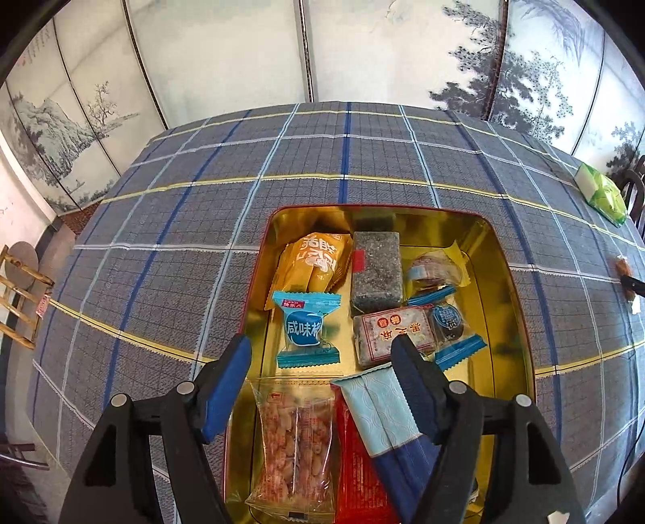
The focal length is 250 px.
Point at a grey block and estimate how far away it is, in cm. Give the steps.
Pixel: (377, 274)
Endpoints: (351, 273), (402, 273)
Size in pixels = 402 - 351 = 51 px
Physical size ≈ 3.6 cm
Distance = focal length * physical size / size in pixels = 250 * 3.6 / 51 = 17.6 cm
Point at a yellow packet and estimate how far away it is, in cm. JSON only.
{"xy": [312, 262], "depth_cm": 16.3}
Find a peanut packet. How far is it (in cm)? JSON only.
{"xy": [296, 435], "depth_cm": 12.2}
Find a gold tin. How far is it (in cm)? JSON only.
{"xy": [508, 282], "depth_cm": 13.8}
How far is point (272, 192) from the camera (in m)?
0.268
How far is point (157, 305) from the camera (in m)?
0.199
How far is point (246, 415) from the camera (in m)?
0.124
